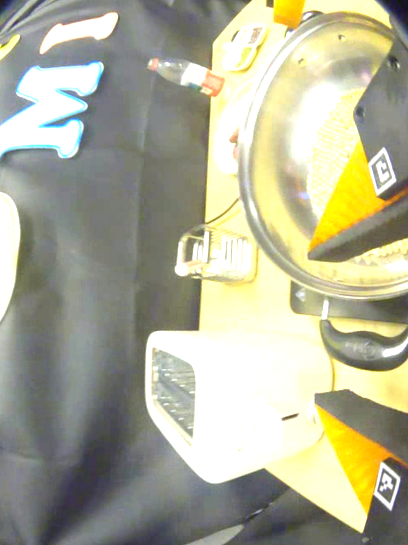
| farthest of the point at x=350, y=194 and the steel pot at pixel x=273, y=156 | The steel pot at pixel x=273, y=156 |
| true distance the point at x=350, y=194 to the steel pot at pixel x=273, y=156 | 7.9 inches |
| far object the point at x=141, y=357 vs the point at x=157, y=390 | The point at x=141, y=357 |
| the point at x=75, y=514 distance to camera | 12.3 inches |
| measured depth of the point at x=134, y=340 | 19.3 inches |
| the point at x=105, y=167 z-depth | 20.9 inches |
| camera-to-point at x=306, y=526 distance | 14.1 inches |
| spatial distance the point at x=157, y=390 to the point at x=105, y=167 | 18.8 inches |
